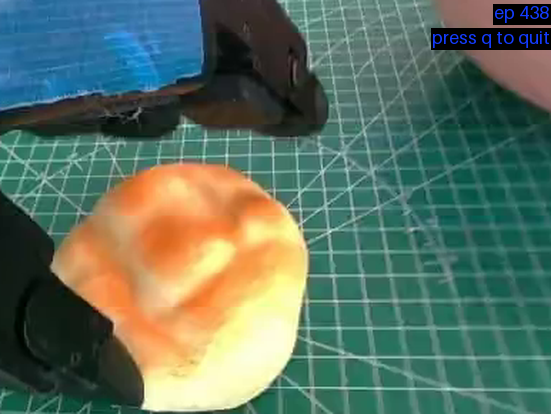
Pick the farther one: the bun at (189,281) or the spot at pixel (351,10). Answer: The spot at pixel (351,10)
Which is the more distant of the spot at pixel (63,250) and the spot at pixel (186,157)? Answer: The spot at pixel (186,157)
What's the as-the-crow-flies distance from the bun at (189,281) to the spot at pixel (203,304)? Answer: About 0.7 cm
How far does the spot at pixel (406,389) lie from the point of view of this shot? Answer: About 17.4 cm
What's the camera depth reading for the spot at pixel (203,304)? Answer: About 14.8 cm
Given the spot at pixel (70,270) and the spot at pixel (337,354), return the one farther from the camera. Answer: The spot at pixel (337,354)
